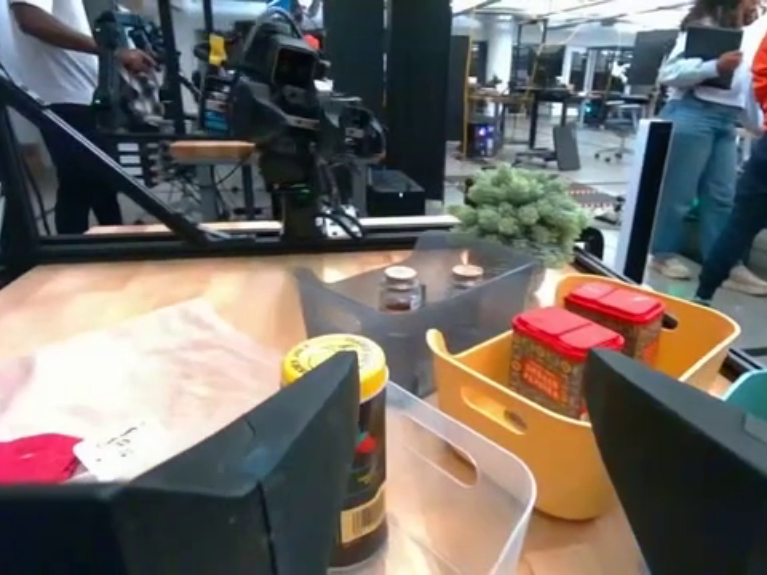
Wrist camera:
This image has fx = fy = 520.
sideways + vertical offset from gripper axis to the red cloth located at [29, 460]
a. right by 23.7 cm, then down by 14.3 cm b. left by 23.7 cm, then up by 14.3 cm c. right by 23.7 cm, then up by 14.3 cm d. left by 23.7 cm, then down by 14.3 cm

d

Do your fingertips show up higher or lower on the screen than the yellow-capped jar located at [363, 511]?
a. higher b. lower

a

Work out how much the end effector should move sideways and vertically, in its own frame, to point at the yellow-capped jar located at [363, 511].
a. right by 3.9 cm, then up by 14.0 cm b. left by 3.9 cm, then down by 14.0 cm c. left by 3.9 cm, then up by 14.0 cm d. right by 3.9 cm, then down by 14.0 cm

b

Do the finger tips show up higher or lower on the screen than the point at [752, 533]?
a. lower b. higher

b

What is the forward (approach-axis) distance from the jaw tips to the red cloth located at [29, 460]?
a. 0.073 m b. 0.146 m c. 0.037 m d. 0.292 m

b

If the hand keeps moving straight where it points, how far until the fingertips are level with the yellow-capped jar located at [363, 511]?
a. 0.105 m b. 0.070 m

a

